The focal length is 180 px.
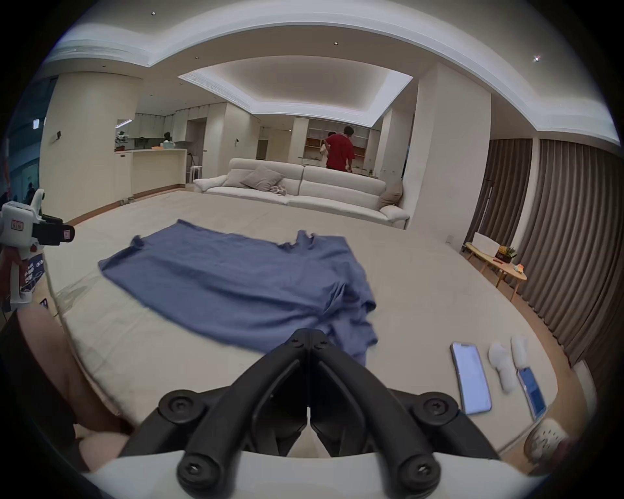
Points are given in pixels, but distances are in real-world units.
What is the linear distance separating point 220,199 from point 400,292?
1065mm

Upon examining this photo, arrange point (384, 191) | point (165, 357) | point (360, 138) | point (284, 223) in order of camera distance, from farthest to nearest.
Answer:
point (360, 138) > point (384, 191) > point (284, 223) > point (165, 357)

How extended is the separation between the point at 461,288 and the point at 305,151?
19.623 ft

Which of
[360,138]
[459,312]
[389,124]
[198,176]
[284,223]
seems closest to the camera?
[459,312]

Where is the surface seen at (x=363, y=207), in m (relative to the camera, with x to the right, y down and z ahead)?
(0.626, -0.509, 2.143)

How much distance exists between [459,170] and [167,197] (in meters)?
2.63

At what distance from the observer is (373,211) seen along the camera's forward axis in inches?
83.12

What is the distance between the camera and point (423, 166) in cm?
155.5

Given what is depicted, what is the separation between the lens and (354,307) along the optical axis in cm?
33.7

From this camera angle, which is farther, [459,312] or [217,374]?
[459,312]

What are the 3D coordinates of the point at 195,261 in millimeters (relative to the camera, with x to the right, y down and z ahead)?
(-293, 29, 402)

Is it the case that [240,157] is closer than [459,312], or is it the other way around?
[459,312]

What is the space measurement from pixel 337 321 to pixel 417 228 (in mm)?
1867

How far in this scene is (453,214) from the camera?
164.0 centimetres

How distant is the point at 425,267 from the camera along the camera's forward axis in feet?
1.97

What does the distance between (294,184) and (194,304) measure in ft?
7.69

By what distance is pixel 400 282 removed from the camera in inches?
19.04

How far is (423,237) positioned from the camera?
98.7 cm

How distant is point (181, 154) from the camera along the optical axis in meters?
3.26

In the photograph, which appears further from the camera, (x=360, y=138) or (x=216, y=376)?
(x=360, y=138)

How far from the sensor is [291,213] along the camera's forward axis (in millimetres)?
937

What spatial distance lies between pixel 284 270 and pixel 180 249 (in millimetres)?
307

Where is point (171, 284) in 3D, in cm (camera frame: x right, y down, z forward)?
(-29.8, 7.4, 31.3)
